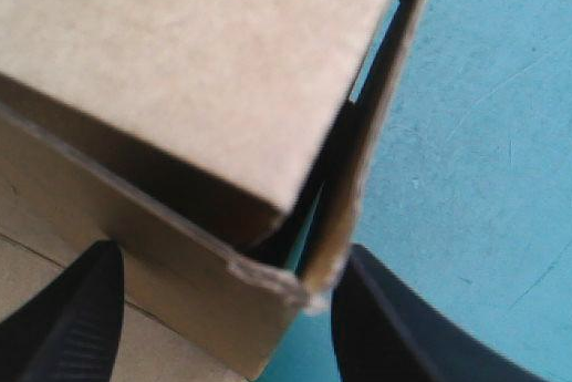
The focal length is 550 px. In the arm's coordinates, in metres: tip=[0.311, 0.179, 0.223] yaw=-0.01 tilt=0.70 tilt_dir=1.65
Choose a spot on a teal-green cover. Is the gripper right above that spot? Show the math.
Teal-green cover: pixel (489, 119)
Spot straight below the gripper: (242, 303)
Error right in the image ≈ 0.119 m
Error up in the image ≈ 0.088 m
Image right, in the arm's axes = (cos(yaw), sin(yaw)) = (cos(-0.01), sin(-0.01)) = (1.000, -0.010)
Image up, in the arm's axes = (-sin(yaw), cos(yaw)) = (0.010, 1.000)
Move = error right × image right + error up × image up = 0.119 × (1.000, -0.010) + 0.088 × (0.010, 1.000) = (0.120, 0.087) m
Target = tip + move = (0.311, 0.179) + (0.120, 0.087) = (0.431, 0.266) m
Length of the move = √(0.120² + 0.087²) = 0.148 m
Lined up (within 0.02 m)? 0.148 ≥ 0.02, so no
